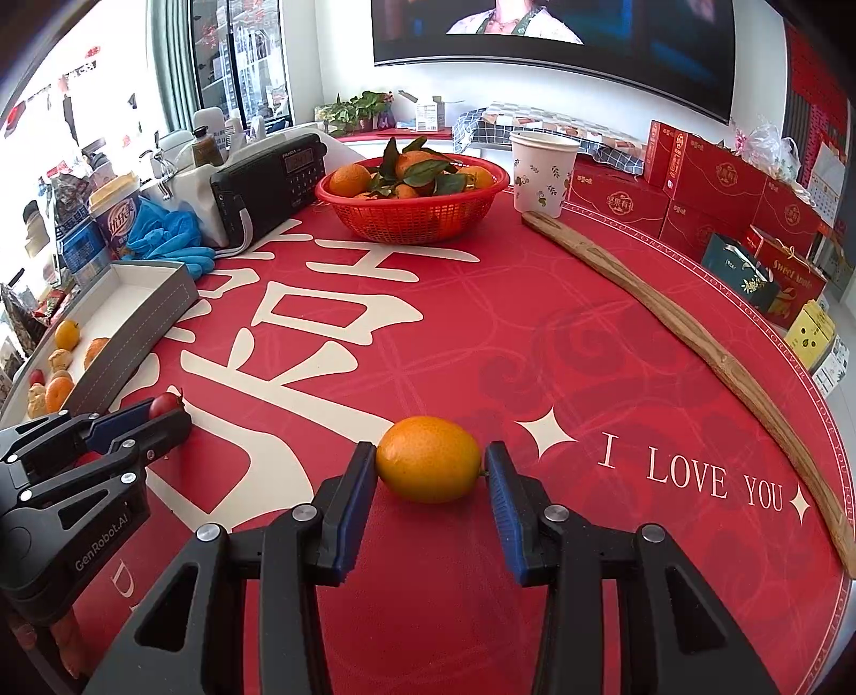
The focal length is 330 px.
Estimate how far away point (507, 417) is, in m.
0.15
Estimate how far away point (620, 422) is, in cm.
14.2
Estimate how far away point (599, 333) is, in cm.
18.3
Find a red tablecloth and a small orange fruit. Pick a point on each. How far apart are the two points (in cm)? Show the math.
Red tablecloth: pixel (535, 348), depth ~ 17.6 cm
Small orange fruit: pixel (428, 458), depth ~ 10.4 cm
Offset across the image ~ 7.1 cm
Depth offset = 17.6 - 10.4 = 7.2 cm
Straight-line distance = sqrt(offset across the image**2 + depth offset**2) = sqrt(7.1**2 + 7.2**2) = 10.1 cm
